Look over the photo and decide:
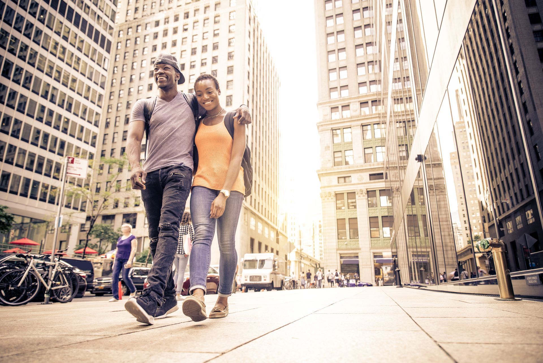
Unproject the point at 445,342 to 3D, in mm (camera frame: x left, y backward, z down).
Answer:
(-666, -1307, 615)

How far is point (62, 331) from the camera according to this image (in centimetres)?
201

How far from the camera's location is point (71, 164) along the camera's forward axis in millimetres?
9352

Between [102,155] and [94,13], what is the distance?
1837 centimetres

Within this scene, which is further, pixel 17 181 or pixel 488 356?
pixel 17 181

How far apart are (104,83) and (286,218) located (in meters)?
43.9

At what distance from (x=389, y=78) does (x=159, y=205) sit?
17.2 metres

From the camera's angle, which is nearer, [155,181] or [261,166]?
[155,181]

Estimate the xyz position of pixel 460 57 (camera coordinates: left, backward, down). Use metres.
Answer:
(-3.07, -5.53, -2.02)

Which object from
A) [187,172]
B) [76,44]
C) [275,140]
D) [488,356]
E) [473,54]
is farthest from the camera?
[275,140]

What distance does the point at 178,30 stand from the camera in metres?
52.7

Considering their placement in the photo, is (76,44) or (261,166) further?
(261,166)

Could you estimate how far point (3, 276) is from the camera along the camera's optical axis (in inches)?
230

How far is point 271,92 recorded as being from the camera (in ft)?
211

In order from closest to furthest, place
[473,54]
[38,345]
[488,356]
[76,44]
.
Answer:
[488,356]
[38,345]
[473,54]
[76,44]

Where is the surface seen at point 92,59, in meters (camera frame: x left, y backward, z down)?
(21.80, -41.62, -14.93)

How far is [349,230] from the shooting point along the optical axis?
141ft

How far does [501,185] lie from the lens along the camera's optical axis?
13.4 feet

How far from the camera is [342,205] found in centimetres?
4431

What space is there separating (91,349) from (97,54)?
161 feet

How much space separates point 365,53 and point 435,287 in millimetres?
43985

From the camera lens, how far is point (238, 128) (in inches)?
121

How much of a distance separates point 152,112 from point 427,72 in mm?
7487
